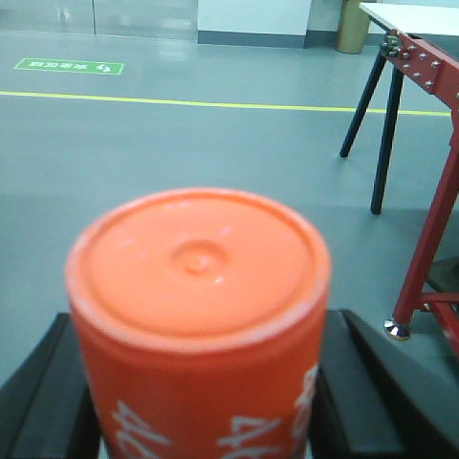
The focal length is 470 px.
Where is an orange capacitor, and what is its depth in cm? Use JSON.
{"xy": [199, 286], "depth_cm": 8.9}
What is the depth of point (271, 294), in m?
0.087
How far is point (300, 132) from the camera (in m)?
2.668
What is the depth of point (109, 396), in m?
0.093
